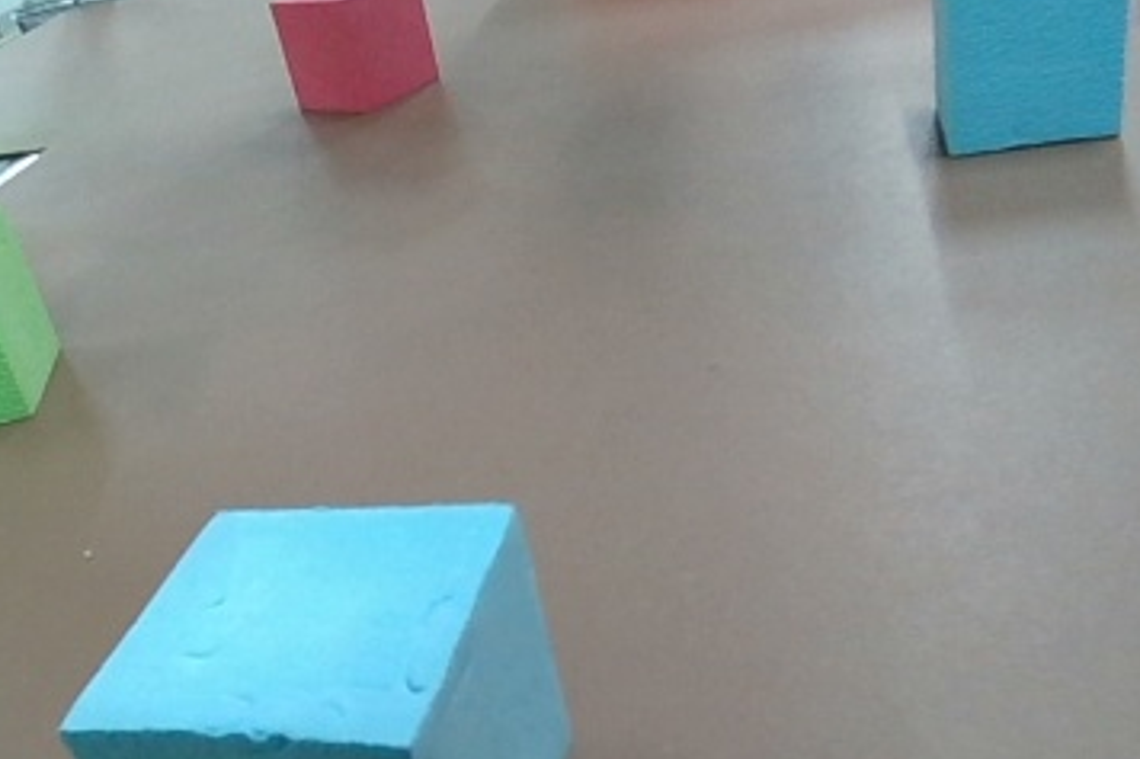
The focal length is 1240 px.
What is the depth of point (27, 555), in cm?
36.2
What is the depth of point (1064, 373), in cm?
32.9
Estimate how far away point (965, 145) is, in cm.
46.3
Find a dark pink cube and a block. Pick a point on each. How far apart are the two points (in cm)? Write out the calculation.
Dark pink cube: at (350, 33), depth ≈ 67.2 cm
Block: at (315, 741), depth ≈ 17.9 cm
Difference in the image plane ≈ 32.0 cm
Depth difference = 67.2 − 17.9 = 49.3 cm
Total distance = √(difference in the image plane² + depth difference²) = √(32.0² + 49.3²) = 58.8 cm
